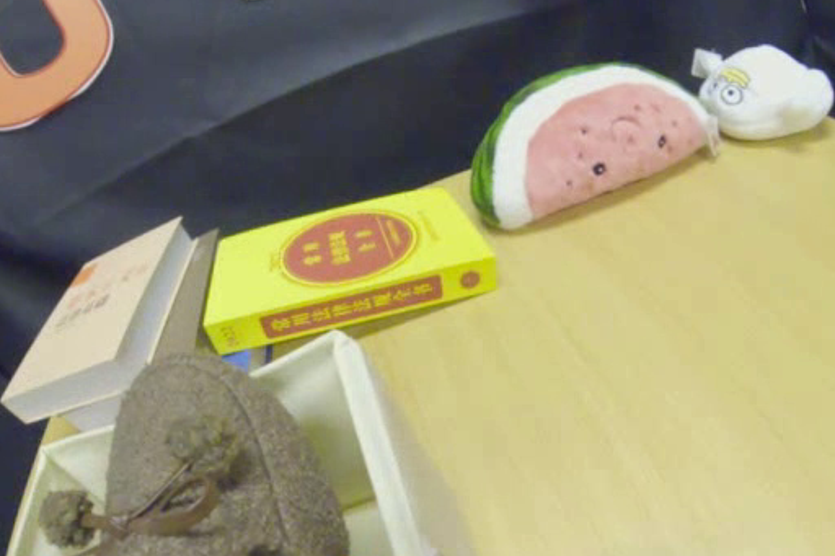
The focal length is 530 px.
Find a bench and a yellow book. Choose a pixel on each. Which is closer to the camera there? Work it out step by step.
Bench: pixel (751, 426), depth ≈ 24.9 cm
Yellow book: pixel (351, 264), depth ≈ 48.1 cm
Depths: 24.9 < 48.1
Closer: bench
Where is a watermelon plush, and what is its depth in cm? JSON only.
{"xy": [586, 142], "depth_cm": 44.7}
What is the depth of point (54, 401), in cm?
45.5
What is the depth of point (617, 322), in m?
0.376
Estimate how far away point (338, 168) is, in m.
0.763
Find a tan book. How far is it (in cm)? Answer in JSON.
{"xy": [106, 323], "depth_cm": 48.0}
